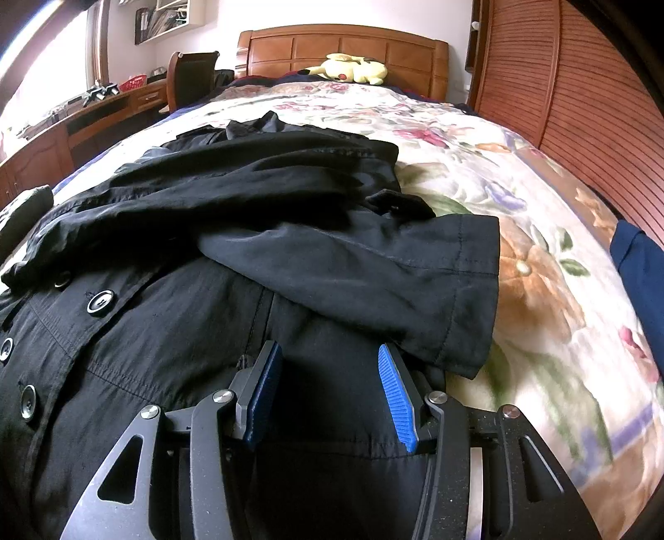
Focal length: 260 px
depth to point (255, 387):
7.8 centimetres.
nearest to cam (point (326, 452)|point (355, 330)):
Point (326, 452).
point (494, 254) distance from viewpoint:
11.4 centimetres.
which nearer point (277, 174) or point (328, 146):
Point (277, 174).
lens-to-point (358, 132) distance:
47.6 centimetres.
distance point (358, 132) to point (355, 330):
48.3 centimetres.
